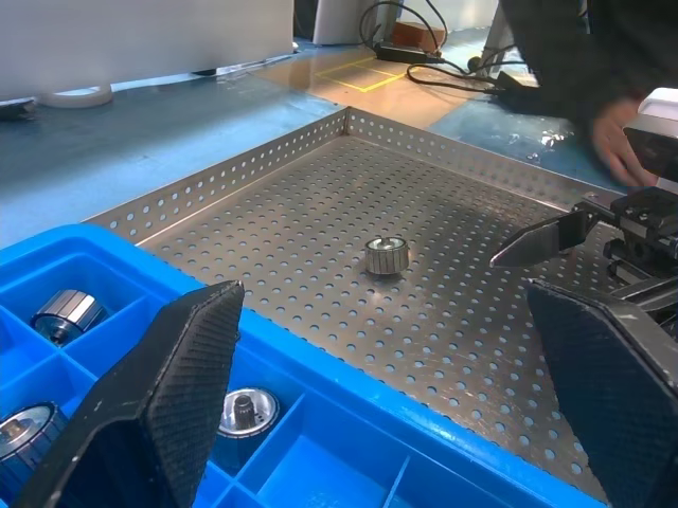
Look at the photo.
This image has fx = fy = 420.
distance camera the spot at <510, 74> 0.822 m
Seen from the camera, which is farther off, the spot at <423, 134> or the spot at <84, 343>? the spot at <423, 134>
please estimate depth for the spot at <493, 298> 0.337 m
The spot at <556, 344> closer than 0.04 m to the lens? no
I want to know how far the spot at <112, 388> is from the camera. 0.064 m
